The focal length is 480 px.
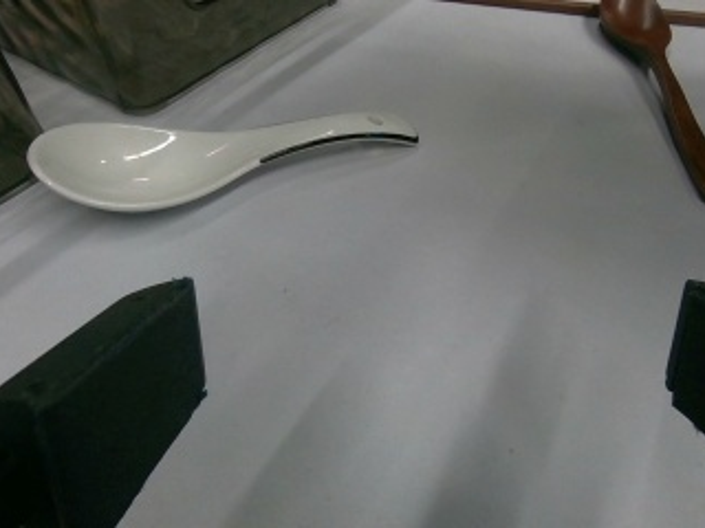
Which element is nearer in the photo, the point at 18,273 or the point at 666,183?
the point at 18,273

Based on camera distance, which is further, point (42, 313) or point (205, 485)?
point (42, 313)

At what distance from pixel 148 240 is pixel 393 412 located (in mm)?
97

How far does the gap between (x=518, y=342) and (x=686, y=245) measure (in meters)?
0.090

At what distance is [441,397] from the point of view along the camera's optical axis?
0.135m

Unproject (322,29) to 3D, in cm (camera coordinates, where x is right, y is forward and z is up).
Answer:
(-1.5, 25.6, 12.5)

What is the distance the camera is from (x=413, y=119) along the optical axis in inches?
8.42

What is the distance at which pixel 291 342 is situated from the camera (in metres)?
0.144

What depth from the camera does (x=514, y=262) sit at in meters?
0.167

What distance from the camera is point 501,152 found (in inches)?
8.02

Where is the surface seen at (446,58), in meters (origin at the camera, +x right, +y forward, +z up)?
(0.050, 0.249, 0.109)

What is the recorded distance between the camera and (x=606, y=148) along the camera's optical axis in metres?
0.211

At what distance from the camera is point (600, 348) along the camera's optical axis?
5.80 inches

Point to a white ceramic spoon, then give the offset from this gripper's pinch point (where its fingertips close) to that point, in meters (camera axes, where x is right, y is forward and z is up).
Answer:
(146,166), offset (-0.089, 0.056, 0.041)

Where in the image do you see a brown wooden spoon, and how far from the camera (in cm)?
[675,100], 22.3 cm

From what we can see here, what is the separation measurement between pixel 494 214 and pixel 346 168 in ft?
0.199

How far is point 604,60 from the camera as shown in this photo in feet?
0.856

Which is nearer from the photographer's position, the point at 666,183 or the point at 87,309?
the point at 87,309

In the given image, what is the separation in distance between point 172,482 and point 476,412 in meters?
0.081
